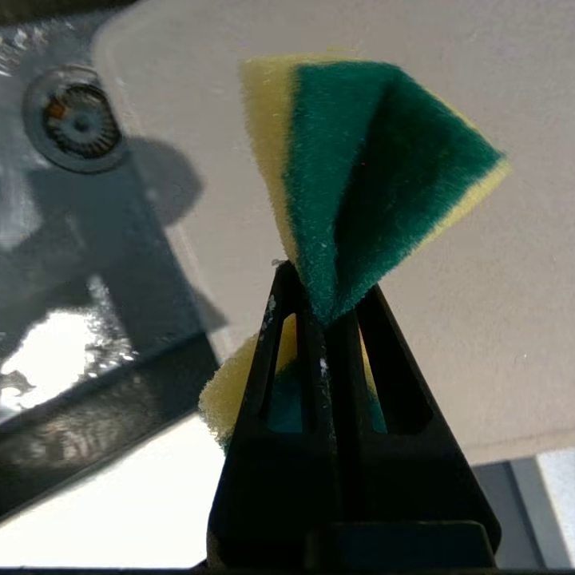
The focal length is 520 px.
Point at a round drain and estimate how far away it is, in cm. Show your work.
Pixel: (71, 126)
Edge pixels: (50, 72), (89, 172)
Size in pixels = √((89 − 50)² + (172 − 72)²) = 107 px
Actual size ≈ 11.7 cm
Distance = focal length × actual size / size in pixels = 520 × 11.7 / 107 = 56.9 cm
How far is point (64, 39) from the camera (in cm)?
57.7
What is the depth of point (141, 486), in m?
0.362
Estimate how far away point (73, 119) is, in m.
0.580
